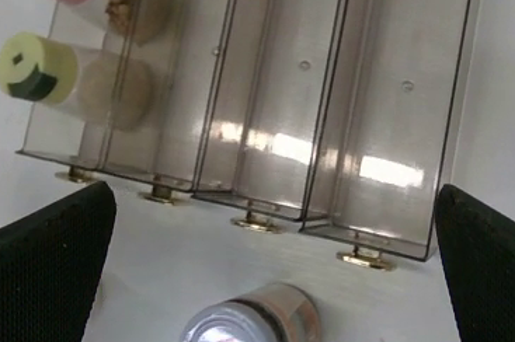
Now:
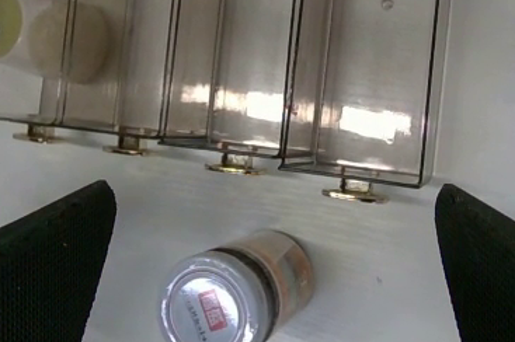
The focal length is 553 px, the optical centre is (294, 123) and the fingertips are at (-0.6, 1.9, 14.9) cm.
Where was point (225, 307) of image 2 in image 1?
out of view
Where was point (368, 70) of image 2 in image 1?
[386, 145]
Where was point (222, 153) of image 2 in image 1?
[247, 210]
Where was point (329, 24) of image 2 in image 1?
[353, 99]
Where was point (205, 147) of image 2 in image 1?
[232, 204]
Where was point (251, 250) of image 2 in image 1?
[267, 303]
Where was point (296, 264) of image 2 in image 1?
[307, 319]
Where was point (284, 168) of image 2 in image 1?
[303, 231]
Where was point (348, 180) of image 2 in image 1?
[361, 247]
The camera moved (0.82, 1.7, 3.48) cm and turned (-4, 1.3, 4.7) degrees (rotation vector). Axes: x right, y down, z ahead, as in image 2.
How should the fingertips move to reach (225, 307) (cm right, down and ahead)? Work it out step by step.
In image 1: out of view, so can't triangulate
Depth ~ 28.2 cm
Right of the camera = (x - centre x) * depth / focal length = (225 - 294) * 28.2 / 553 = -3.5 cm
Down from the camera = (y - centre y) * depth / focal length = (307 - 123) * 28.2 / 553 = 9.4 cm
Offset = (right, down, depth) - fingertips = (-3.5, 9.4, 28.2) - (-0.6, 1.9, 14.9) = (-2.9, 7.5, 13.3) cm
Would the fingertips close on that exact spot? no
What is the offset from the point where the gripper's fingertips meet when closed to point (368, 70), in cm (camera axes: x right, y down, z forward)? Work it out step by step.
In image 1: (386, 145)
Lens distortion: small
Without the rotation = (386, 145) rotated by (4, -1.3, -4.7) degrees = (373, 99)
Disparity in y = 99 - 70 = 29 px
Pixels from centre = 99 - 123 = -24 px
Depth = (focal length * move down - pixels from centre * move ahead) / disparity = (553 * 1.7 - (-24) * 3.48) / 29 = (940.1 - (-83.52)) / 29 = 1023.62 / 29 = 35.3 cm
Right of the camera = (x - centre x) * depth / focal length = (368 - 294) * 35.3 / 553 = 4.7 cm
Down from the camera = (y - centre y) * depth / focal length = (70 - 123) * 35.3 / 553 = -3.4 cm
Offset = (right, down, depth) - fingertips = (4.7, -3.4, 35.3) - (-0.6, 1.9, 14.9) = (5.3, -5.3, 20.4) cm
Would the fingertips close on that exact spot? no
